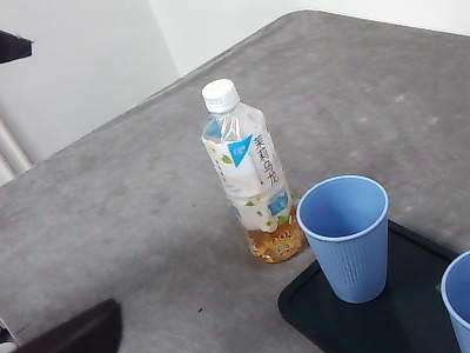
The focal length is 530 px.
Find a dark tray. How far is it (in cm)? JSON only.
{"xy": [393, 340], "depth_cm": 47.3}
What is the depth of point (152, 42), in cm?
145.2
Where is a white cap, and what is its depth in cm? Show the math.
Pixel: (221, 97)
Edges: (204, 102), (235, 90)
Size in the image = √((235 − 204)² + (102 − 90)²) = 33 px
Actual size ≈ 2.9 cm
Depth = focal length × actual size ÷ size in the image = 530 × 2.9 ÷ 33 = 46.6 cm
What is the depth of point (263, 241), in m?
0.549
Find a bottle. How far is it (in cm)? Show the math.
Pixel: (236, 138)
Edges: (221, 180), (279, 159)
Size in the image = √((279 − 221)² + (180 − 159)²) = 62 px
Actual size ≈ 5.8 cm
Depth = focal length × actual size ÷ size in the image = 530 × 5.8 ÷ 62 = 49.6 cm
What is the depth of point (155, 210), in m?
0.692
